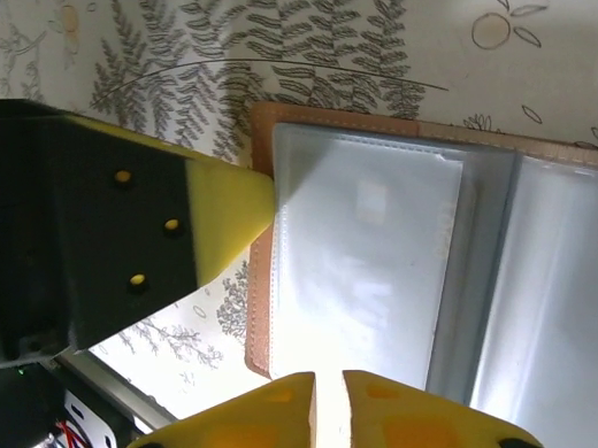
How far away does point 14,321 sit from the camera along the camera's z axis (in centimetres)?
11.7

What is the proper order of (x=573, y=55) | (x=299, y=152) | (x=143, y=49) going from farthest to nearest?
1. (x=143, y=49)
2. (x=299, y=152)
3. (x=573, y=55)

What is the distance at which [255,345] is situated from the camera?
180mm

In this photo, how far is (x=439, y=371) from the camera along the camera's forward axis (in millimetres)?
121

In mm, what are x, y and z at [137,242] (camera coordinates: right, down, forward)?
(-41, 5, 116)

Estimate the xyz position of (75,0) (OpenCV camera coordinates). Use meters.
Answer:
(-0.094, -0.095, 0.193)

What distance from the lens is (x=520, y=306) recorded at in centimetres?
10.4

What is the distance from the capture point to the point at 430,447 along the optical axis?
0.071 meters

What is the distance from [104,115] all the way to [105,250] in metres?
0.114

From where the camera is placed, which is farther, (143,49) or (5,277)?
(143,49)

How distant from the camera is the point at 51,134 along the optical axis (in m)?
0.103

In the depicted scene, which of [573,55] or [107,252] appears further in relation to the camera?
[107,252]

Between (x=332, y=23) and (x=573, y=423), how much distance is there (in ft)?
0.394

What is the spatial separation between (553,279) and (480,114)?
43 millimetres

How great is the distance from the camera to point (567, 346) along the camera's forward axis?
0.327ft

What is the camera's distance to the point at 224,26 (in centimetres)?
14.8

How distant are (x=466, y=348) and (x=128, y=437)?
0.830 feet

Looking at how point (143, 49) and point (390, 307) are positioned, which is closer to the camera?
point (390, 307)

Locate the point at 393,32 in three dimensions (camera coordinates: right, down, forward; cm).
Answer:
(2.5, -5.0, 11.4)

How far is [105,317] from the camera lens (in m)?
0.117

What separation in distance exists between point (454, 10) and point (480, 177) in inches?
1.59

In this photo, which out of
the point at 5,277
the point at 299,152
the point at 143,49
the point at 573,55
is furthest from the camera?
the point at 143,49

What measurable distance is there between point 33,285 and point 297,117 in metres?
0.085
